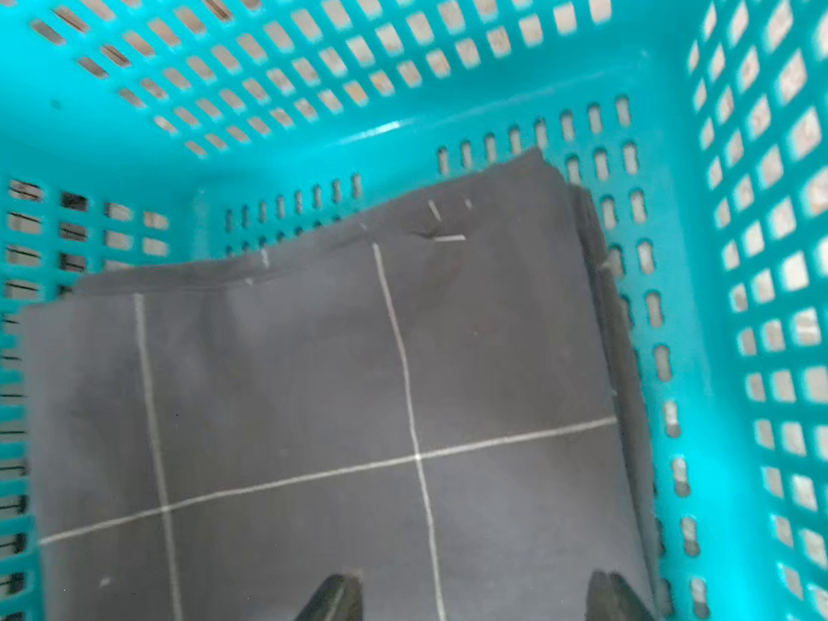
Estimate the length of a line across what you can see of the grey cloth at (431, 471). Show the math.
True size ≈ 19.9 cm
Endpoints: (33, 497), (647, 457)
Size in the image = sqrt((647 - 33)^2 + (497 - 457)^2) = 615 px
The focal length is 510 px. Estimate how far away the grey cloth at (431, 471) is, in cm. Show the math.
Distance = focal length * true size / size in the image = 510 * 19.9 / 615 = 16.5 cm
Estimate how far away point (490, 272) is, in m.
0.160
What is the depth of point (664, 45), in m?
0.168
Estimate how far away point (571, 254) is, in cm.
15.2
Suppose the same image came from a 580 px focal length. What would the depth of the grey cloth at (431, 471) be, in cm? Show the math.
Distance = focal length * true size / size in the image = 580 * 19.9 / 615 = 18.8 cm
